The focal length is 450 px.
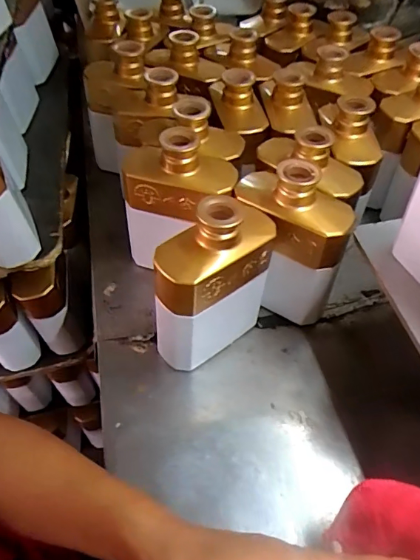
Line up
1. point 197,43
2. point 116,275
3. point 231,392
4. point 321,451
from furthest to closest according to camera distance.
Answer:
1. point 197,43
2. point 116,275
3. point 231,392
4. point 321,451

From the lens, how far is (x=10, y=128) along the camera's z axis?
597 mm

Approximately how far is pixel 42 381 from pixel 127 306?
1.109 feet

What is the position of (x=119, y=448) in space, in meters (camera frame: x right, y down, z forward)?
(-0.080, 0.148, 0.393)

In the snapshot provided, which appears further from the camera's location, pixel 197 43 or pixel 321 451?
pixel 197 43

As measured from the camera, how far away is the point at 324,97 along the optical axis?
1.809 feet

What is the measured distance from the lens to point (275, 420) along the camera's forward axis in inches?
16.13

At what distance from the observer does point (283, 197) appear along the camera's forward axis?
1.307 feet

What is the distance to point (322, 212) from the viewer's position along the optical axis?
15.59 inches

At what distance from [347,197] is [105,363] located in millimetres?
288

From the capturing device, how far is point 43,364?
2.069ft

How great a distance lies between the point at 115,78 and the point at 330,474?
500mm

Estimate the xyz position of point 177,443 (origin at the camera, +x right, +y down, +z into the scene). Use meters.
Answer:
(-0.029, 0.144, 0.394)

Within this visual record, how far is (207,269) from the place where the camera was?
0.351 metres

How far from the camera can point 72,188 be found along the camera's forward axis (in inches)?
25.86

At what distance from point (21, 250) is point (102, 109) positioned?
0.226 meters

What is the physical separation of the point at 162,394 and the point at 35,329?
0.824ft

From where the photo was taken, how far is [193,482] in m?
0.372

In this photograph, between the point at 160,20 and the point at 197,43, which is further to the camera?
the point at 160,20

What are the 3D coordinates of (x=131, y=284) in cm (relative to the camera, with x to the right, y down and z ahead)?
(-9.2, 0.6, 52.0)

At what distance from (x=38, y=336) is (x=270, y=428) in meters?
0.360

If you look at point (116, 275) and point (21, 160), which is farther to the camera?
point (21, 160)

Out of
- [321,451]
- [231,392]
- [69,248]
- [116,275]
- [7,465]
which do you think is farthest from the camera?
[69,248]
